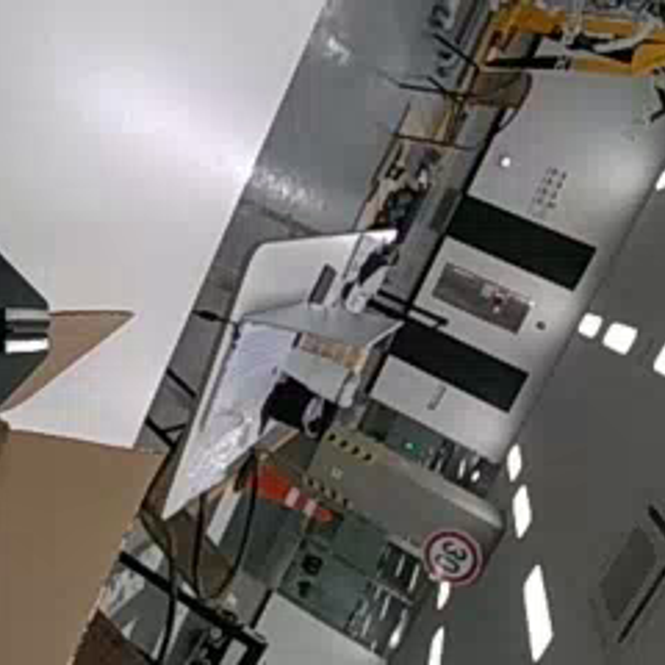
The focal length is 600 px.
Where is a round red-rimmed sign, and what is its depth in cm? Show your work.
Position in the image: (453, 558)
Endpoints: (454, 530), (454, 586)
Span in pixels = 586 − 530 = 56 px
True span ≈ 43.9 cm
Distance = focal length × true span ÷ span in pixels = 600 × 43.9 ÷ 56 = 470.4 cm
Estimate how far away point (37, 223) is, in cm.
37.3
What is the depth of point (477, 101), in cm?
402.6
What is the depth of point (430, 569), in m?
4.762
